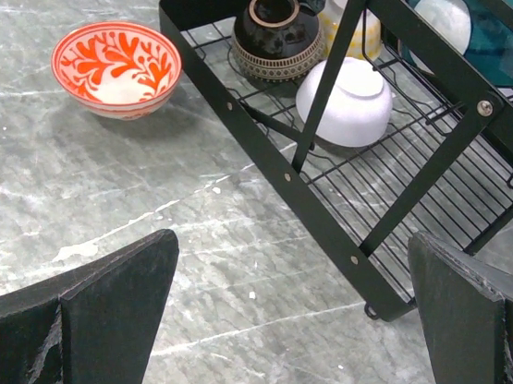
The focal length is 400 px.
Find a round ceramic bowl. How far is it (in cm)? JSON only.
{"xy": [116, 60], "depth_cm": 42.6}
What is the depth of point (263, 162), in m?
0.389
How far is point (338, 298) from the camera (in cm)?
37.5
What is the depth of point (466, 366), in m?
0.095
